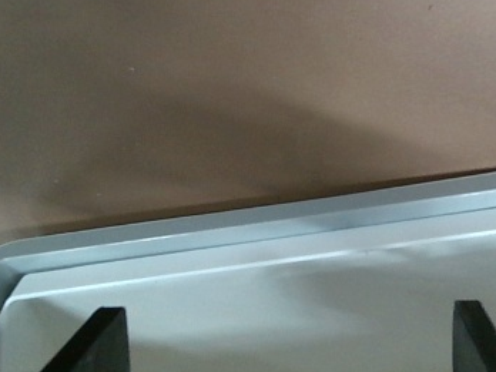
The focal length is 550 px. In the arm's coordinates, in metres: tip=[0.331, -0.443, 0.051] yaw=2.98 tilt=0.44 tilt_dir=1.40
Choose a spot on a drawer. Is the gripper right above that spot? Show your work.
Drawer: at (354, 228)
Going straight down, the gripper lands at: (294, 316)
Offset right in the picture ≈ 0.019 m
Offset up in the picture ≈ -0.001 m
Picture right, in the arm's axes = (cos(yaw), sin(yaw)) = (cos(2.98), sin(2.98)) = (-0.987, 0.161)
Picture up, in the arm's axes = (-sin(yaw), cos(yaw)) = (-0.161, -0.987)
Move = offset right × picture right + offset up × picture up = 0.019 × (-0.987, 0.161) + (-0.001) × (-0.161, -0.987) = (-0.019, 0.004) m
New position = tip + move = (0.331, -0.443) + (-0.019, 0.004) = (0.312, -0.439) m
Length of the move = √((-0.019)² + 0.004²) = 0.019 m
Lined up (within 0.02 m)? 0.019 < 0.02, so yes
